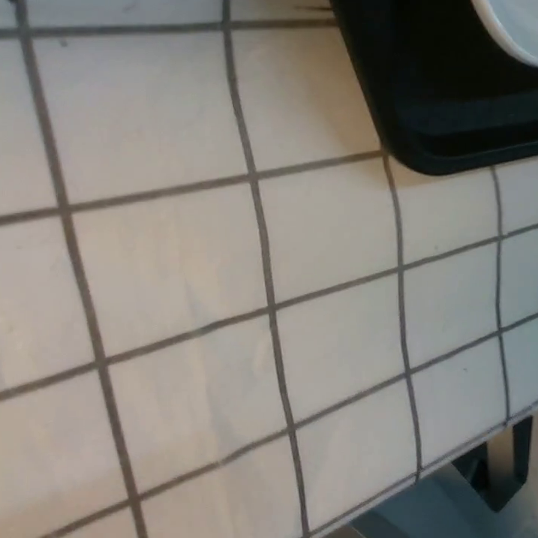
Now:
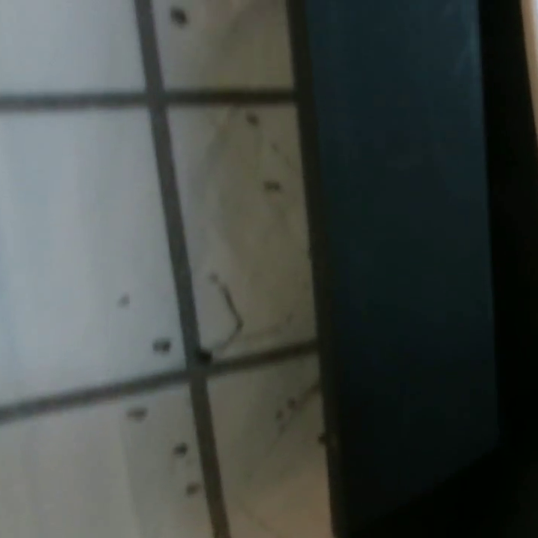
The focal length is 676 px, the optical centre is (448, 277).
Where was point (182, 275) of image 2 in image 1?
out of view
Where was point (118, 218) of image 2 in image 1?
out of view
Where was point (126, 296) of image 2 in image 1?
out of view
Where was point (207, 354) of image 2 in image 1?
out of view
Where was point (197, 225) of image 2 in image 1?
out of view
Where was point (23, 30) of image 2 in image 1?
out of view
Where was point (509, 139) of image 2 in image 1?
out of view
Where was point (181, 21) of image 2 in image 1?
out of view
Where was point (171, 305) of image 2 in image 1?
out of view
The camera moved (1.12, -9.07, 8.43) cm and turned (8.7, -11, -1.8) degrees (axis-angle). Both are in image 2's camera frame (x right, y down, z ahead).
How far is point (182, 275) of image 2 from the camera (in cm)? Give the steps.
Same point in image 1: out of view, so can't triangulate
Depth ≈ 9.8 cm
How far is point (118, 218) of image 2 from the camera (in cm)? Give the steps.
Same point in image 1: out of view, so can't triangulate
Depth ≈ 9.3 cm
